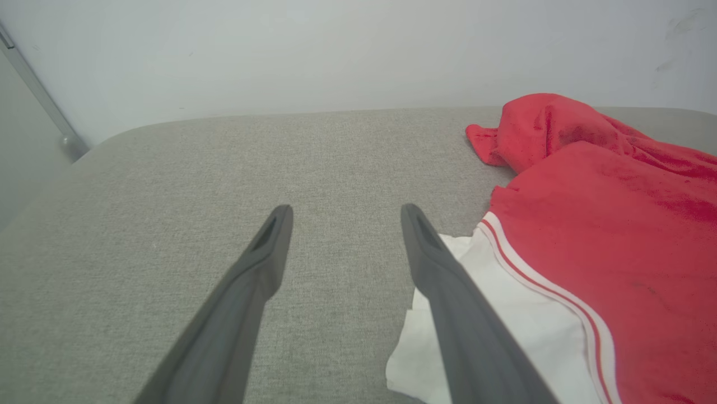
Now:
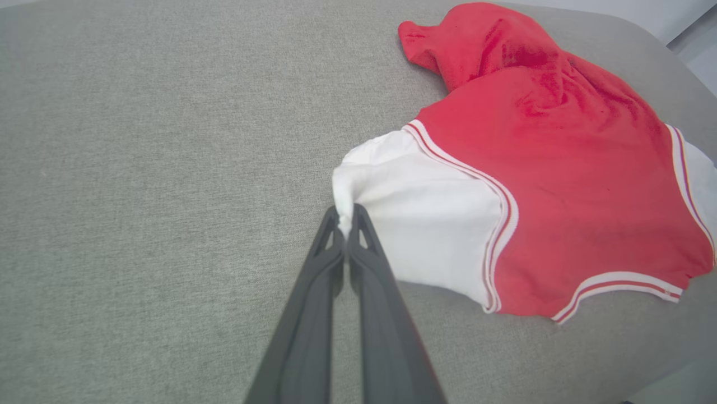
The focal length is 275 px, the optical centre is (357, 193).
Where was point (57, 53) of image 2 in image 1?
[184, 154]
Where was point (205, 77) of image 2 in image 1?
[299, 172]
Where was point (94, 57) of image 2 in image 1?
[212, 157]
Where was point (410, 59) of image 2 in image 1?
[481, 154]
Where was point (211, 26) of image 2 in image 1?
[305, 135]
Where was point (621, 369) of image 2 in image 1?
out of view
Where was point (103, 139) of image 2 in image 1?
[209, 219]
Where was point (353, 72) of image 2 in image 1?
[428, 165]
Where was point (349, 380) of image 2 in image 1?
out of view
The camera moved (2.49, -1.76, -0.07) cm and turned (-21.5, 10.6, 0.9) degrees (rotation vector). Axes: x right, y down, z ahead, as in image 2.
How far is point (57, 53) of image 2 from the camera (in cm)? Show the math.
Same point in image 1: (184, 154)
Lens distortion: too large to triangulate
Depth by eye: about 24.2 cm
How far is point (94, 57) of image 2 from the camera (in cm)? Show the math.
Same point in image 1: (212, 157)
Lens distortion: too large to triangulate
Depth by eye: about 24.3 cm
